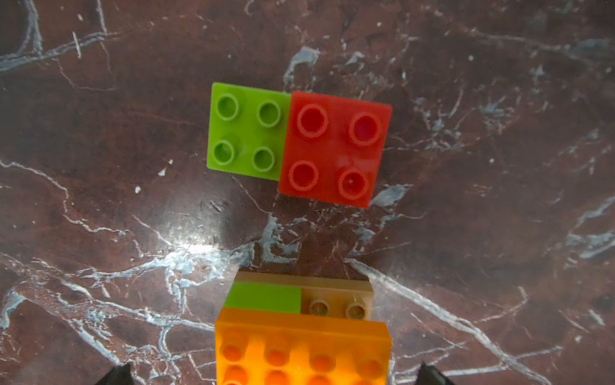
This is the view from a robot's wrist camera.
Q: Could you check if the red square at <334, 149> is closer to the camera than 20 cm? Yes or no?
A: yes
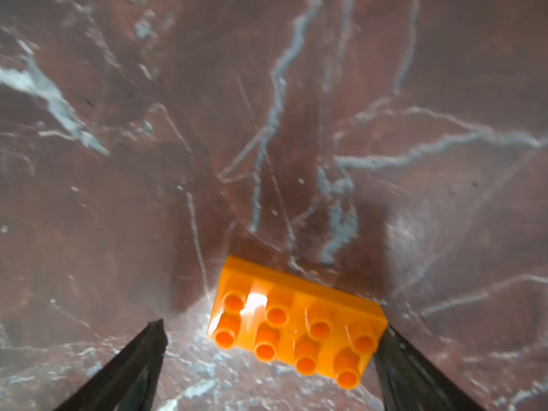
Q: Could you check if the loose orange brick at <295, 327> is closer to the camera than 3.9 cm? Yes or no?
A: no
